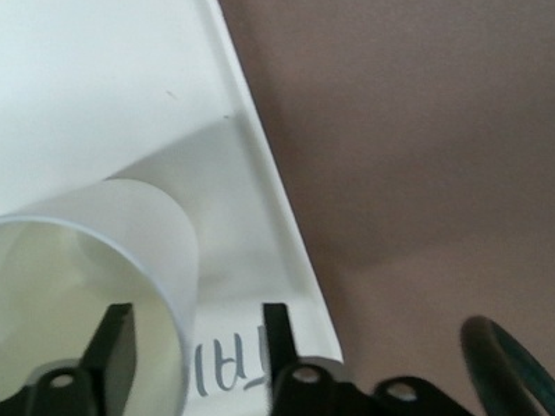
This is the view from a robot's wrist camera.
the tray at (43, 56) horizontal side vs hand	left
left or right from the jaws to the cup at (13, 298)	left
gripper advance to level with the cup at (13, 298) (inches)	0.6
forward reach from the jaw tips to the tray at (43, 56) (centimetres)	5.1
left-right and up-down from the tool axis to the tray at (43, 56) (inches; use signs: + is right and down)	[-2.4, -3.3]
